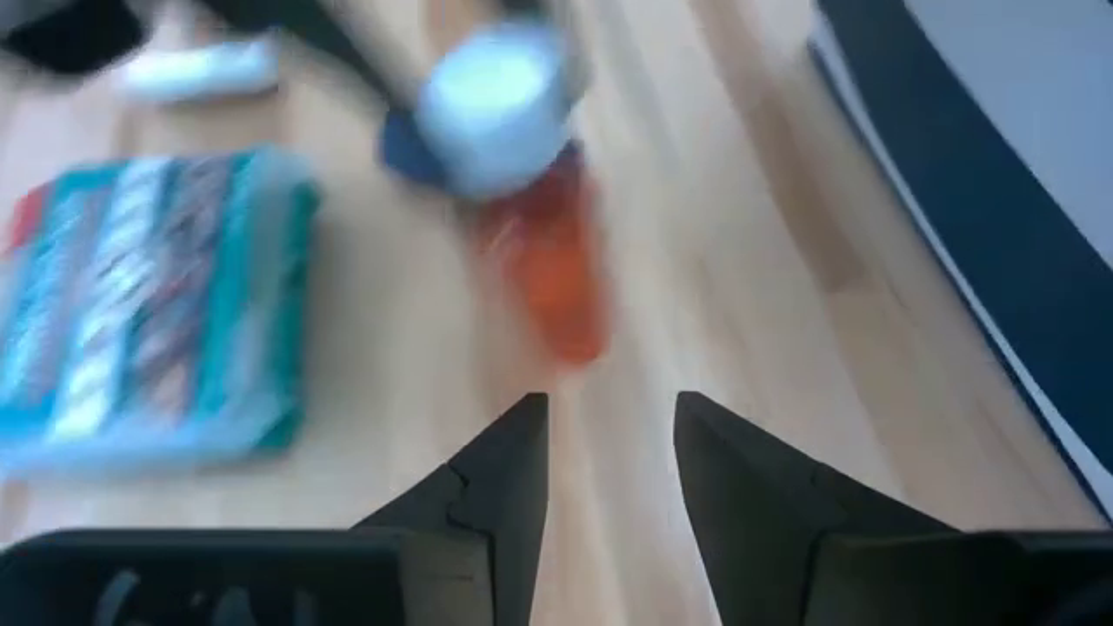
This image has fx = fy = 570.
> What would you say the width of the white cap located at x=493, y=101 is?
[A] 6 cm
[B] 2 cm
[C] 3 cm
[C] 3 cm
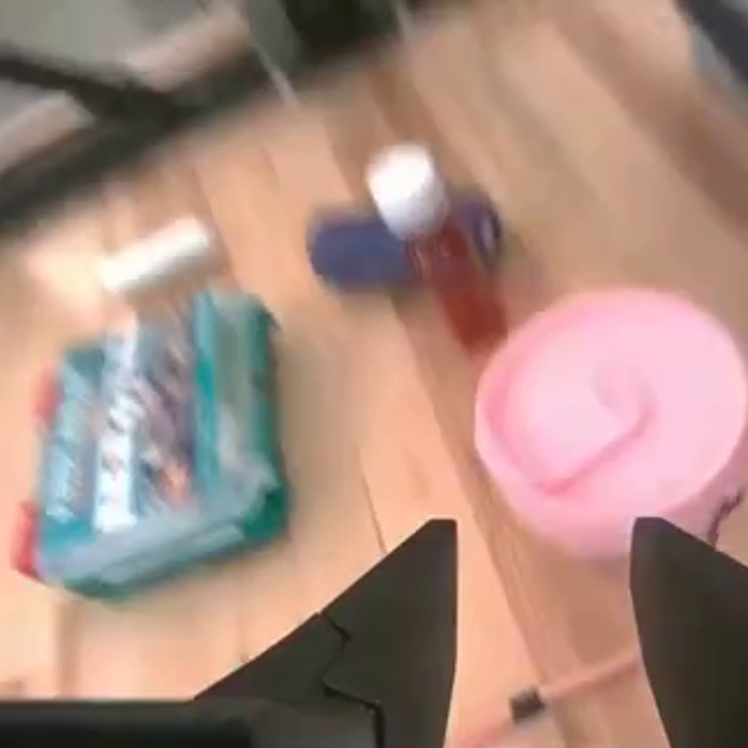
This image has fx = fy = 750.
> What would you say the width of the pink round tub located at x=612, y=393 is?
[A] 6 cm
[B] 12 cm
[C] 9 cm
[C] 9 cm
